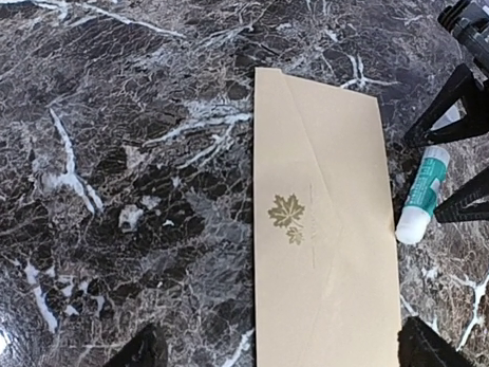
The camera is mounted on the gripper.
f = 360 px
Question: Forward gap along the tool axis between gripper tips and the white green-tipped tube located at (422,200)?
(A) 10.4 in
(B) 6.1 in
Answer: B

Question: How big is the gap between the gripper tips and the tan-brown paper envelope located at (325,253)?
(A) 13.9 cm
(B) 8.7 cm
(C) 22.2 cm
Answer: A

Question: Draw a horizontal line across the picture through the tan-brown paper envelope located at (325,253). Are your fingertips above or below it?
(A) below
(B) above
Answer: A

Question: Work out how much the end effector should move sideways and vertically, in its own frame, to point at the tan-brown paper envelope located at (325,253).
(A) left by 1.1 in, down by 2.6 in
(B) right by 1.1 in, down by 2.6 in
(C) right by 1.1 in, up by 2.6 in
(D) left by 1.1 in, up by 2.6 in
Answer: B

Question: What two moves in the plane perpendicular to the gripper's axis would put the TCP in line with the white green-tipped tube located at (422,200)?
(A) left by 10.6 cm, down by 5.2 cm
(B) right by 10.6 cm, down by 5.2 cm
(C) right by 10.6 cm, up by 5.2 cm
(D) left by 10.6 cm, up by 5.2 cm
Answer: B

